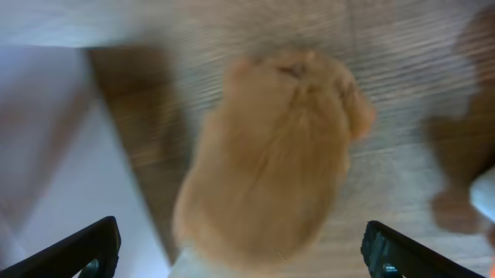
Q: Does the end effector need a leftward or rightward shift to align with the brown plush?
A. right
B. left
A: A
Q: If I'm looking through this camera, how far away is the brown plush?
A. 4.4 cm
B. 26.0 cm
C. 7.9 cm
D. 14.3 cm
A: D
